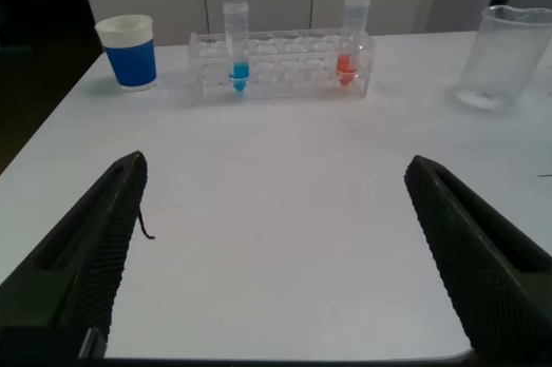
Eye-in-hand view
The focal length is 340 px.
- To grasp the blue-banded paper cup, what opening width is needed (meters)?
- 0.064 metres
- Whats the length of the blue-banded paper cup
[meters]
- 0.103 metres
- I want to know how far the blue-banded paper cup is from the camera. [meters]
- 0.442 metres
